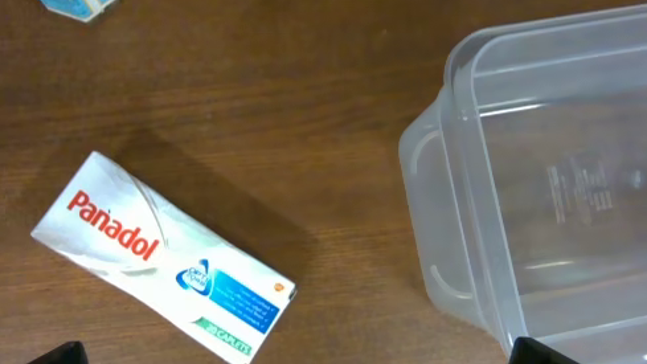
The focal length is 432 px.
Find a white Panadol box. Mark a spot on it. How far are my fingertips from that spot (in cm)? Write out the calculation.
Where the fingertips would meet: pixel (298, 363), depth ~ 9.5 cm
White Panadol box: pixel (163, 264), depth ~ 20.3 cm
Forward = object depth - fingertip depth = 20.3 - 9.5 = 10.8 cm
Right of the fingertips ~ -6.5 cm
Down from the fingertips ~ -0.9 cm
Straight-line distance = sqrt(forward**2 + right**2 + down**2) = sqrt(10.8**2 + (-6.5)**2 + (-0.9)**2) = 12.6 cm
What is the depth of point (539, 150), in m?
0.261
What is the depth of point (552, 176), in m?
0.261
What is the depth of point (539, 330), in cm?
25.3
